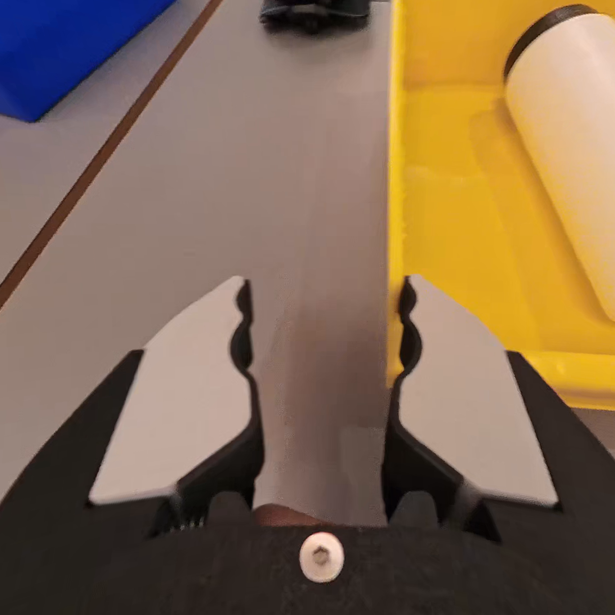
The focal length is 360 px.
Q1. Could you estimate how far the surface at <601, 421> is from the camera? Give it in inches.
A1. 7 inches

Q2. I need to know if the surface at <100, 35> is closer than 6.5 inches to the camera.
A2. no

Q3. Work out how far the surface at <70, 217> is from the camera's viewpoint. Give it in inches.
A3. 11 inches

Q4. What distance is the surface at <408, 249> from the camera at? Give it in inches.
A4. 9 inches

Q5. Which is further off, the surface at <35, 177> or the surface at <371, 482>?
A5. the surface at <35, 177>

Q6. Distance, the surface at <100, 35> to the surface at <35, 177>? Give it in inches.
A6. 7 inches

